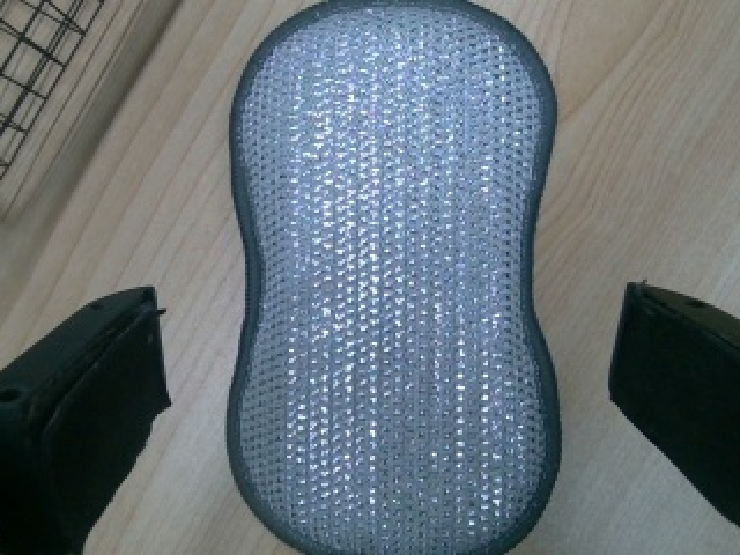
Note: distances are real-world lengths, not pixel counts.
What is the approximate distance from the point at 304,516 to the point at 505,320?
0.270 feet

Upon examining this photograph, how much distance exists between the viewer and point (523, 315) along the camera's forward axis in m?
0.149

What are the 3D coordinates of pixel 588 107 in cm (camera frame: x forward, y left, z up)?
(16.2, -6.8, 5.3)

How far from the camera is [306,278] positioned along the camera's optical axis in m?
0.148

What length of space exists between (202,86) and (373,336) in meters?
0.104

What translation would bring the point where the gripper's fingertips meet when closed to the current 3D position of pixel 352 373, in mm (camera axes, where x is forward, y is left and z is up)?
(32, 6, -20)

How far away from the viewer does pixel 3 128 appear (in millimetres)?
165

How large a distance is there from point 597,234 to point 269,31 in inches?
4.98

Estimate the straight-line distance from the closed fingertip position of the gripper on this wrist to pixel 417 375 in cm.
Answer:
3.9

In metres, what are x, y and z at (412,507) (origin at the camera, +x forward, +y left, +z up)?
(0.144, -0.012, -0.065)

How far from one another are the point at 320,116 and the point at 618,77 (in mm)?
94

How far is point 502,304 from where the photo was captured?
0.147 metres

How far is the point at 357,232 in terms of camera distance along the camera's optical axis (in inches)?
5.82

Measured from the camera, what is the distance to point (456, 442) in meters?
0.144

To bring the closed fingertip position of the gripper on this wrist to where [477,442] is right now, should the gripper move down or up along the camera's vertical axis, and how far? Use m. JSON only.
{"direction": "down", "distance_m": 0.039}

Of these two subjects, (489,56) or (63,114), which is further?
(63,114)

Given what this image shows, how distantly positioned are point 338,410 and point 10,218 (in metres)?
0.136

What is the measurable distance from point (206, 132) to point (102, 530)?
0.142 m

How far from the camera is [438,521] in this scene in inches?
5.64

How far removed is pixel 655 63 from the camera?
161mm

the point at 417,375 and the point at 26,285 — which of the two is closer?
the point at 417,375

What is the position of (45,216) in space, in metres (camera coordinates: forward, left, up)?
(0.170, 0.116, 0.022)

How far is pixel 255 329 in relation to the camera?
152 mm

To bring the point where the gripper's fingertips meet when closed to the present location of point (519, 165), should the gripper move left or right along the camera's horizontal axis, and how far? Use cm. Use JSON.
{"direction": "right", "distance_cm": 4.2}
